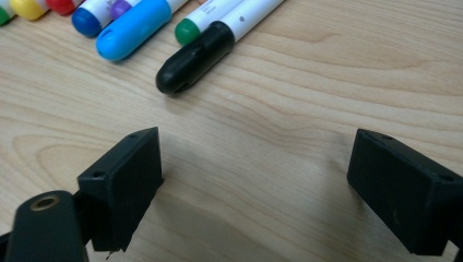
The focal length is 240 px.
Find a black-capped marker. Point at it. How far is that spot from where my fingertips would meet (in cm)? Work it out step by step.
Where the fingertips would meet: pixel (249, 144), depth ~ 11.2 cm
Black-capped marker: pixel (187, 66), depth ~ 11.2 cm
Forward = object depth - fingertip depth = 11.2 - 11.2 = 0.0 cm
Right of the fingertips ~ -2.9 cm
Down from the fingertips ~ -3.7 cm
Straight-line distance = sqrt(forward**2 + right**2 + down**2) = sqrt(0.0**2 + (-2.9)**2 + (-3.7)**2) = 4.7 cm
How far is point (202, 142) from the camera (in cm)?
10.9
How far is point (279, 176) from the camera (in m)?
0.101
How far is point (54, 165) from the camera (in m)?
0.104
